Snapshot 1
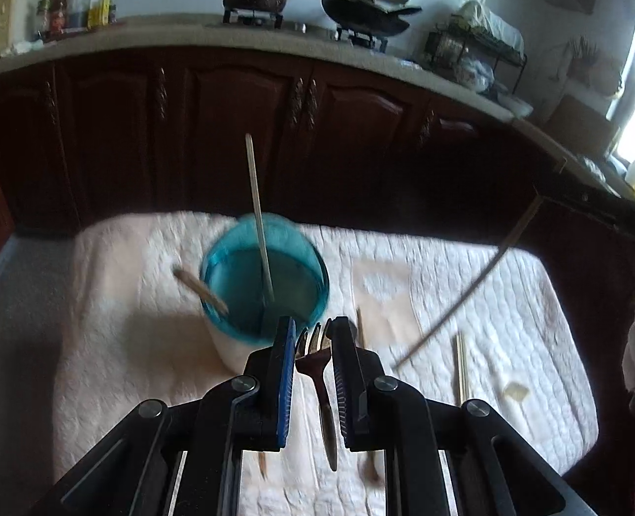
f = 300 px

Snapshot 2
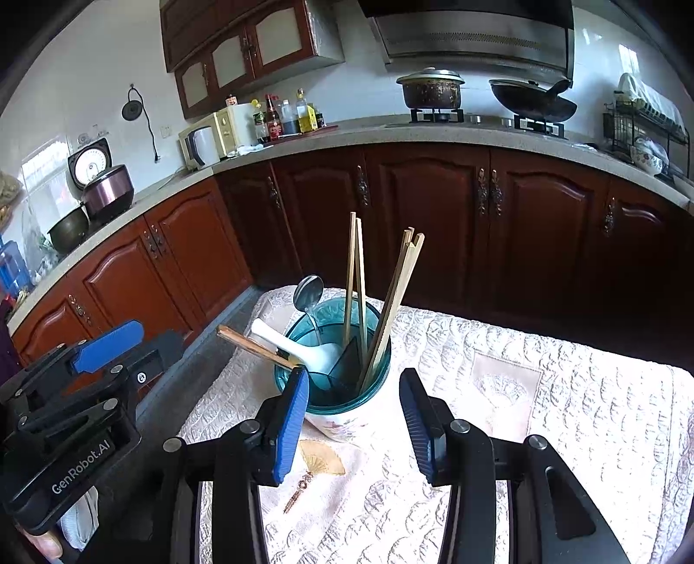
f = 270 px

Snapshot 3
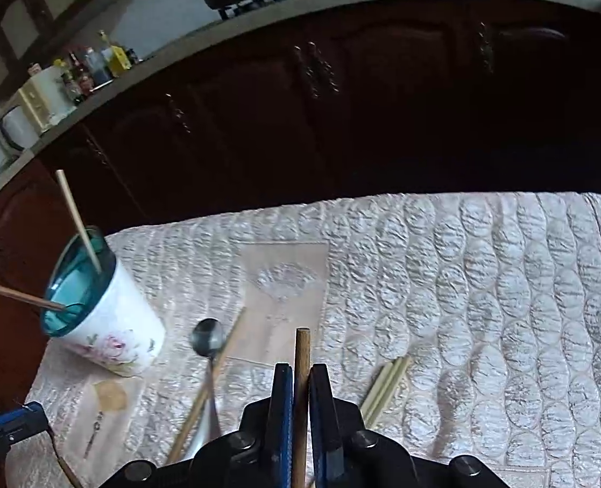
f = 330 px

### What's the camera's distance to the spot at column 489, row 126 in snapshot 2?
About 61 cm.

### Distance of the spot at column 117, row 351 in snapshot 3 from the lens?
About 30 cm.

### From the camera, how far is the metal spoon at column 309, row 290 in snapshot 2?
About 27 cm.

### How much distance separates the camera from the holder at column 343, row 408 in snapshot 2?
About 23 cm.

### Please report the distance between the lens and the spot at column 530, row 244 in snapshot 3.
About 25 cm.

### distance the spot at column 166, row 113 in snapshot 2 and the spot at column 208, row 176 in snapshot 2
About 79 cm.

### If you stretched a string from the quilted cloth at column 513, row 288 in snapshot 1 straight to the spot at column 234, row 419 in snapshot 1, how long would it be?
About 61 cm.

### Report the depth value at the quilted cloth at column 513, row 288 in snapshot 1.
About 52 cm.

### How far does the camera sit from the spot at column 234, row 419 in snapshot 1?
About 7 cm.

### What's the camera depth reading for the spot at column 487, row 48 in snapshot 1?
About 101 cm.

